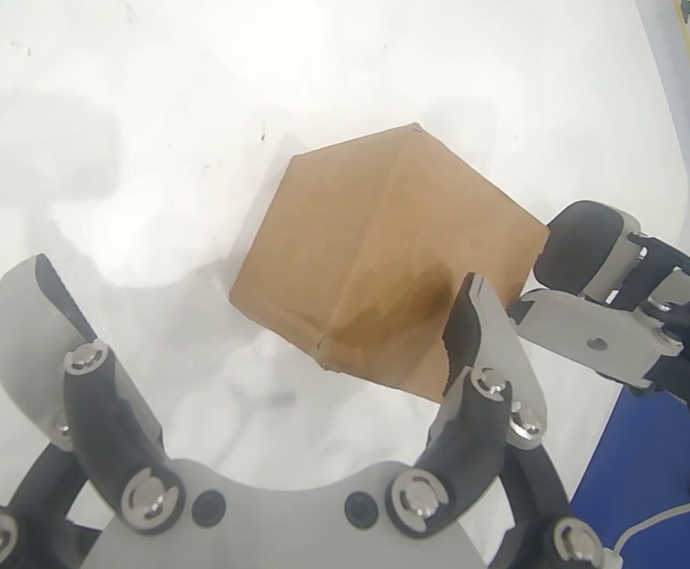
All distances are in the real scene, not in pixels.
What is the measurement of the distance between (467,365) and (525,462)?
0.079 feet

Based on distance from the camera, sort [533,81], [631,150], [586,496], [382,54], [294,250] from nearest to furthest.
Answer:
[294,250], [382,54], [533,81], [631,150], [586,496]

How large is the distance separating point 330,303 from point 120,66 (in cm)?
12.3

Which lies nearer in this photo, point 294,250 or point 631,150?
point 294,250

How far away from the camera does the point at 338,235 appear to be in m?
0.123

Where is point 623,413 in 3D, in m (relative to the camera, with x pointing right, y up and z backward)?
(0.368, -0.171, -0.523)

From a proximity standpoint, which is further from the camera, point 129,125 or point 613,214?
point 613,214

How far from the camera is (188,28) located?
5.28 inches

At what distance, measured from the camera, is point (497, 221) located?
0.459 feet

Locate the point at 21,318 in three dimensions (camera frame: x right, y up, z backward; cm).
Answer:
(-7.7, -0.9, -7.4)

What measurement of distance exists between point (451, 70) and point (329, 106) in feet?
0.329

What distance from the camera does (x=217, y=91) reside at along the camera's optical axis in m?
0.146

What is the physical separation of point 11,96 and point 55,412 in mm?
114

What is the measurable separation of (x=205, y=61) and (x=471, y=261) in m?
0.136

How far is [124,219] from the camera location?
0.133 meters

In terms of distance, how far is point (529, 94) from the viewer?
0.284 metres

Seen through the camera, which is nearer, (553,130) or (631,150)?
(553,130)

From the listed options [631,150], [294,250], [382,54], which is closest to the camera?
[294,250]

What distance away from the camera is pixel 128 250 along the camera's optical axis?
13.6 centimetres

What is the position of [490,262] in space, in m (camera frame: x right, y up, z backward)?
(0.053, 0.008, -0.141)

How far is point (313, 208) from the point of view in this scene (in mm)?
139

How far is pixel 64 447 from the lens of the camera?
0.071 meters

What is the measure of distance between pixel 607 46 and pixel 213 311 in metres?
0.436
